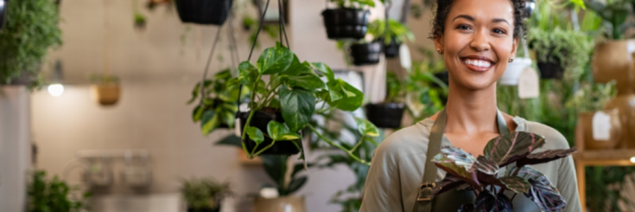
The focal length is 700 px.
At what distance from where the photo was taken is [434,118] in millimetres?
1286

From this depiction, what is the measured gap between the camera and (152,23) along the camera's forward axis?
7214 mm

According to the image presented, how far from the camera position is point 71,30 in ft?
23.6

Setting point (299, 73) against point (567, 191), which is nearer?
point (567, 191)

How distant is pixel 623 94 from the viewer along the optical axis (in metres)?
2.78

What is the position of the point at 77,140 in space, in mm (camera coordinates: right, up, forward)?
(-2434, -353, 7232)

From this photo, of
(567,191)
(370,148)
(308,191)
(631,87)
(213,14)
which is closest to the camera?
(567,191)

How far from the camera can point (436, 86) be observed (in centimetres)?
376

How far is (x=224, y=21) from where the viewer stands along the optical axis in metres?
2.18

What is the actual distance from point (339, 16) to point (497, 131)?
1.17 m

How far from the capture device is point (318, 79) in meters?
1.57

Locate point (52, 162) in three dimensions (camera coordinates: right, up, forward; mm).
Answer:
(-2684, -572, 7230)

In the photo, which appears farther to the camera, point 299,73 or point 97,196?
point 97,196

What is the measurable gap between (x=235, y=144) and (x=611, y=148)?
1604 millimetres

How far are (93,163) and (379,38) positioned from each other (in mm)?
4841

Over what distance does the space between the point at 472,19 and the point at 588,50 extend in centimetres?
224

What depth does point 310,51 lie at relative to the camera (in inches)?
164

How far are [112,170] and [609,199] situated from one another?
16.8 ft

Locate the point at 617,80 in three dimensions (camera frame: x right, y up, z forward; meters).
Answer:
(1.21, 0.11, 2.76)

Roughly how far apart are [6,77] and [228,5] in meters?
1.91

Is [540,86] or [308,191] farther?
[308,191]

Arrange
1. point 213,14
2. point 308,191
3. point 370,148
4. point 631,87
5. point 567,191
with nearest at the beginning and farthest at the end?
1. point 567,191
2. point 213,14
3. point 631,87
4. point 370,148
5. point 308,191

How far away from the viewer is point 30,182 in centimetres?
541
